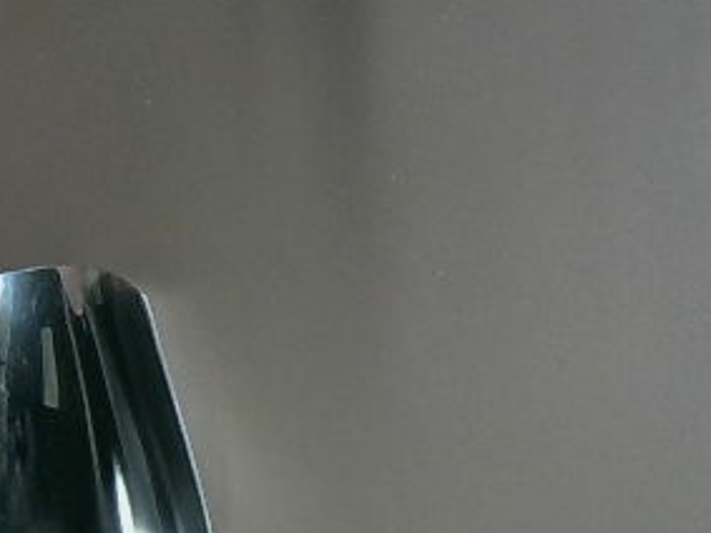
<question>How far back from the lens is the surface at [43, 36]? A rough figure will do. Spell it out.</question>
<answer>fifteen inches</answer>
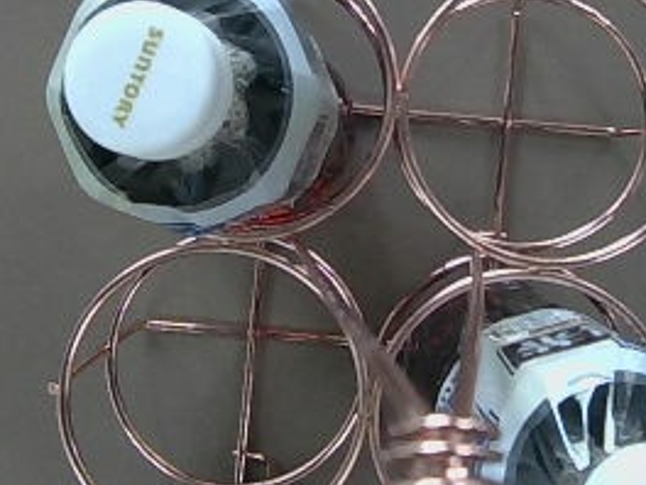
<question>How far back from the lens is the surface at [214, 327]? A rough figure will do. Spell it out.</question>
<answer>seventeen inches</answer>
